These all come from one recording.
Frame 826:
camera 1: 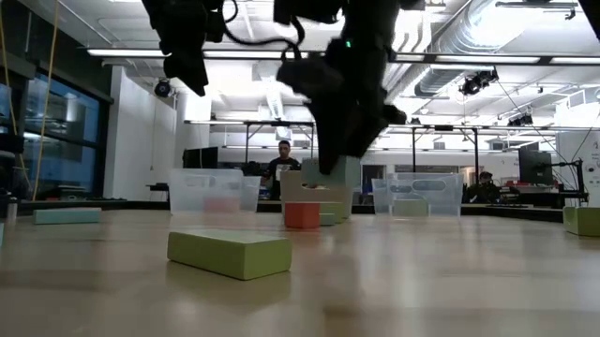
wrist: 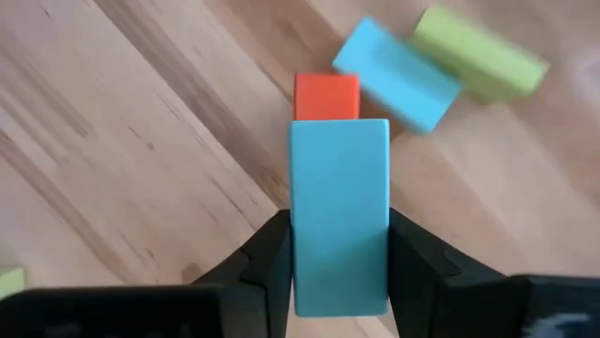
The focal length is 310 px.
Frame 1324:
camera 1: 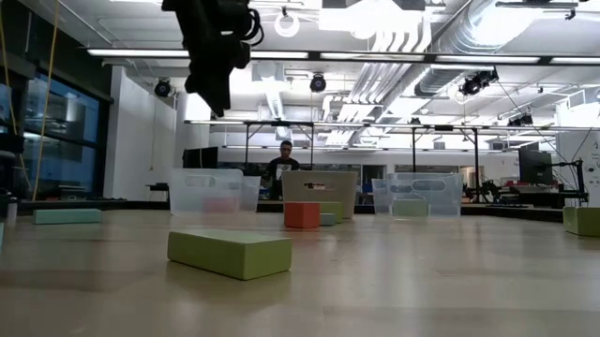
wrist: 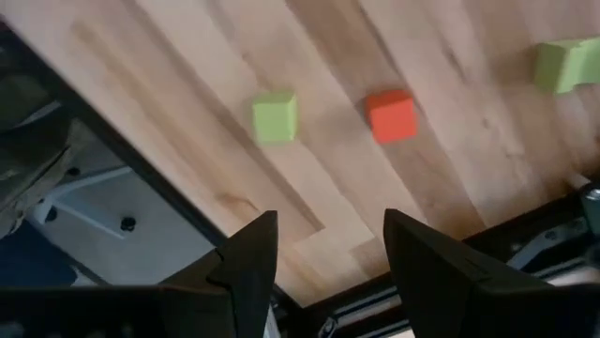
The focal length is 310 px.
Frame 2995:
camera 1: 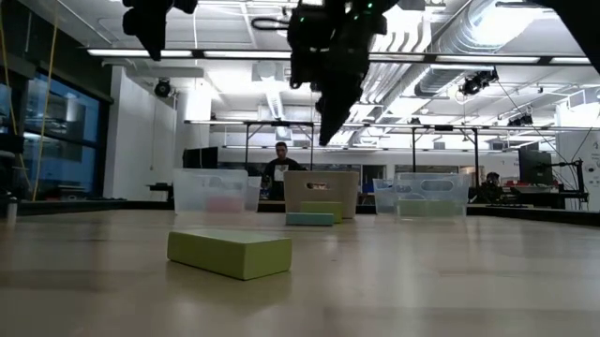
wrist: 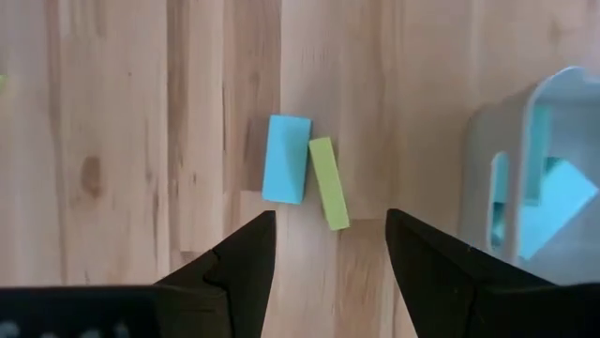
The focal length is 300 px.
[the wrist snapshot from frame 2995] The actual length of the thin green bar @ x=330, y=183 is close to 0.062 m.
